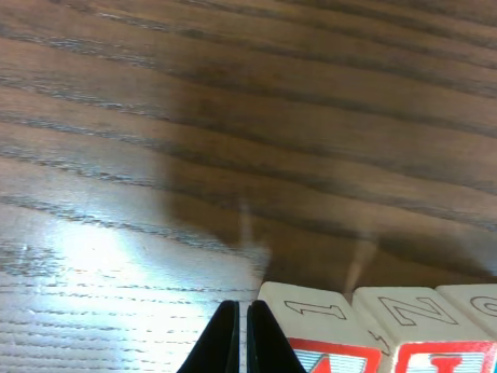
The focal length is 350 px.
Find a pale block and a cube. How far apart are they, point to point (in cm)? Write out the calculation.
Pale block: pixel (332, 344), depth ~ 9.2 cm
Cube: pixel (438, 349), depth ~ 9.5 cm
Offset across the image ~ 3.0 cm
Depth offset = 9.5 - 9.2 = 0.3 cm
Distance = sqrt(offset across the image**2 + depth offset**2) = sqrt(3.0**2 + 0.3**2) = 3.0 cm
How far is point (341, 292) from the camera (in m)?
0.122
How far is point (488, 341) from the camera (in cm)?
9.7
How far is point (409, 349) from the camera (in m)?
0.094
